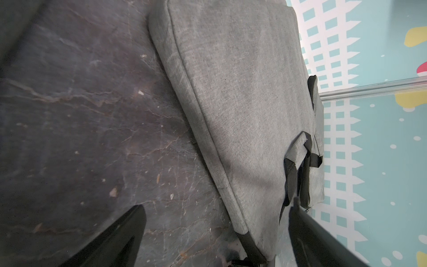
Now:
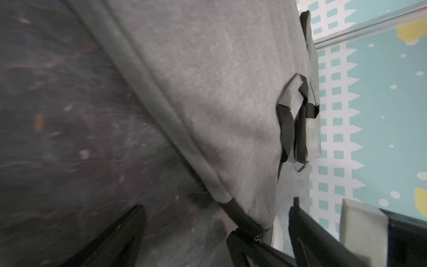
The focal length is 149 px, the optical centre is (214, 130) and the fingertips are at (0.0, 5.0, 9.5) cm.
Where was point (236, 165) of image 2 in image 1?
[252, 206]
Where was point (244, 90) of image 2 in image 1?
[263, 152]
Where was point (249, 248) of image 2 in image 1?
out of view
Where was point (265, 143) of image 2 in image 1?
[273, 190]
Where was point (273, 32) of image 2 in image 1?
[286, 103]
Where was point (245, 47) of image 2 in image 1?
[266, 121]
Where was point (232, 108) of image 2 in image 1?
[255, 166]
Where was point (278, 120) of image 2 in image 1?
[285, 171]
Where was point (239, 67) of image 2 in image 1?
[261, 136]
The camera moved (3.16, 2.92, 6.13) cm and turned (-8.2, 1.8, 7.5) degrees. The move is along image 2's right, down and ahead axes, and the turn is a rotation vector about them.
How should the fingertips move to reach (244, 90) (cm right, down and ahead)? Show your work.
Same point in image 1: (263, 152)
Lens distortion: small, but non-square pixels can throw off triangulation
Depth by eye ≈ 12.6 cm
Right of the camera ≈ 2.5 cm
Down from the camera ≈ -3.1 cm
Offset = (right, down, depth) − fingertips = (2.5, -3.1, 12.6) − (0.0, 5.0, 9.5) = (2.5, -8.1, 3.1) cm
Between the fingers? no
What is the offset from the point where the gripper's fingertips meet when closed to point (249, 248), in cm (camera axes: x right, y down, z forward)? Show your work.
Same point in image 1: out of view, so can't triangulate
Depth by eye ≈ 13.8 cm
Right of the camera ≈ 3.2 cm
Down from the camera ≈ 10.3 cm
Offset = (right, down, depth) − fingertips = (3.2, 10.3, 13.8) − (0.0, 5.0, 9.5) = (3.2, 5.3, 4.3) cm
Between the fingers? no
